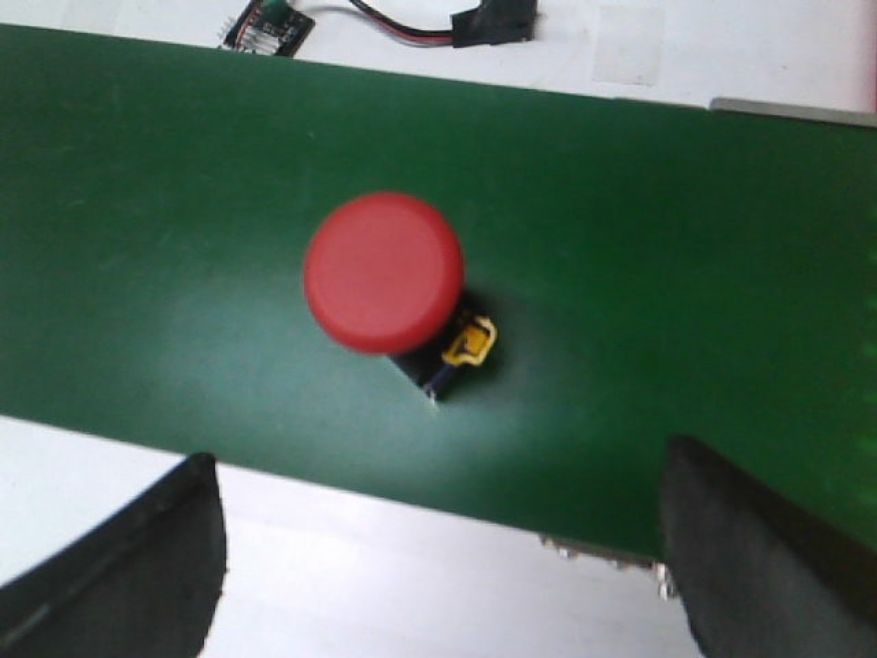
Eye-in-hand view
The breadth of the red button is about 38 mm.
